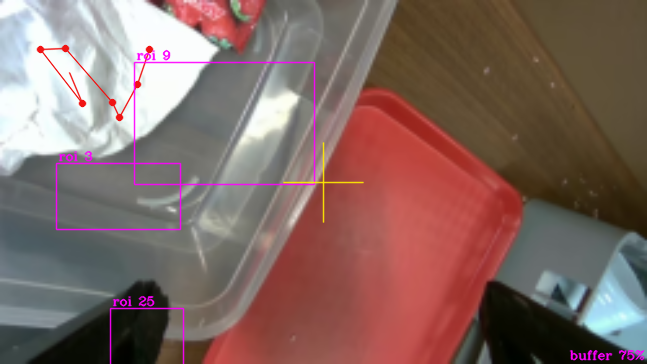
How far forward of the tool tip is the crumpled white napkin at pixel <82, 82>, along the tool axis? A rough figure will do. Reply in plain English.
The forward distance from the fingertips along the approach axis to the crumpled white napkin at pixel <82, 82> is 9 centimetres.

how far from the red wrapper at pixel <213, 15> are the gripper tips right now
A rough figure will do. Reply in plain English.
Measured from the fingertips, the red wrapper at pixel <213, 15> is 17 centimetres away.

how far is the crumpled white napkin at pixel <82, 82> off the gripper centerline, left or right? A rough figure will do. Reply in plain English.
Measured left/right from the fingertips, the crumpled white napkin at pixel <82, 82> sits 11 centimetres to the left.

